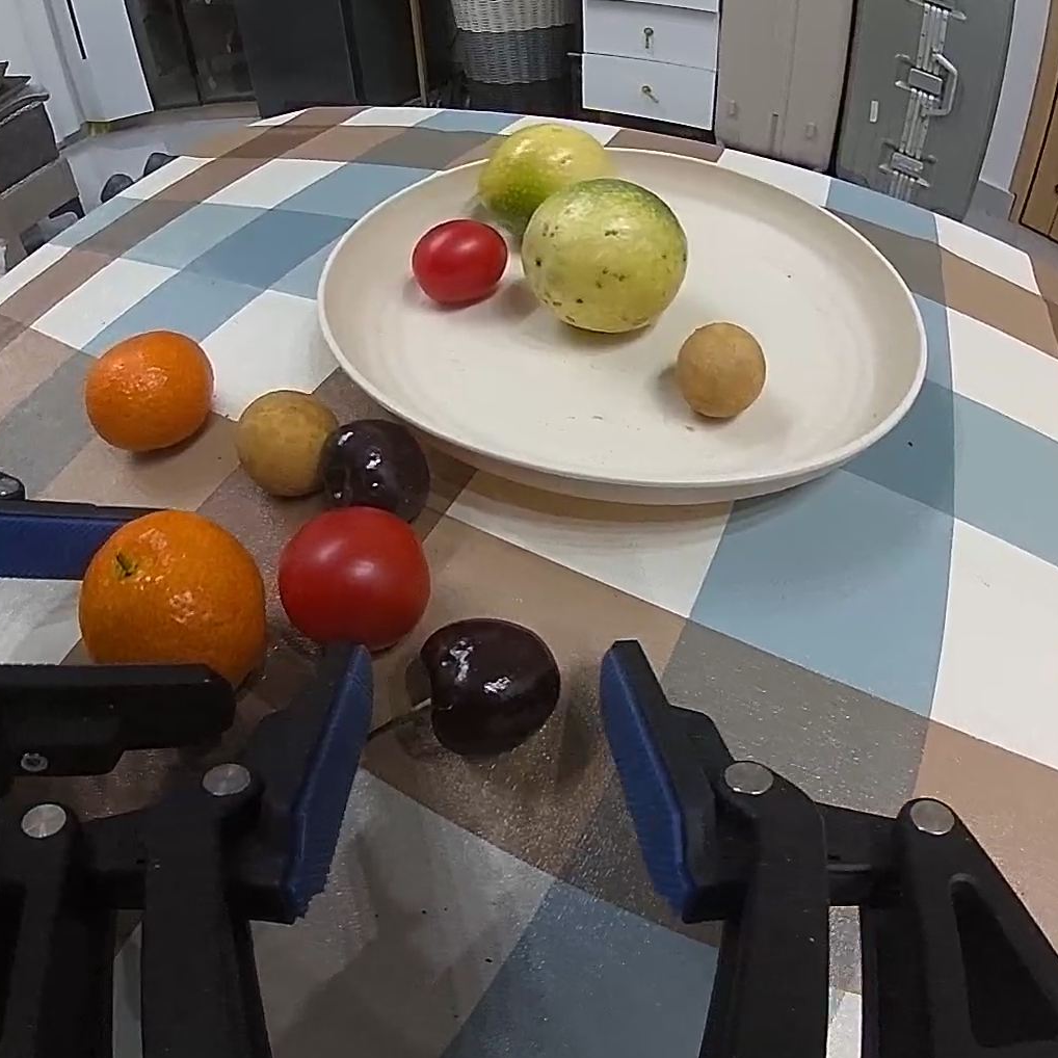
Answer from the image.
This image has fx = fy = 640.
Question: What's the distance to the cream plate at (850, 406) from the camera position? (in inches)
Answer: Maybe 7.2 inches.

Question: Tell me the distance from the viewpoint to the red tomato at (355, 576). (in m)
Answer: It's 0.130 metres away.

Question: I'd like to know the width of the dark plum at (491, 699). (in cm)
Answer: 2.7 centimetres or so.

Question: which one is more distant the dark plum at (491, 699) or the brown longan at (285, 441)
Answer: The more distant is the brown longan.

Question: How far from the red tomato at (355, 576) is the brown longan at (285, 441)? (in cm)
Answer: About 5.7 centimetres apart.

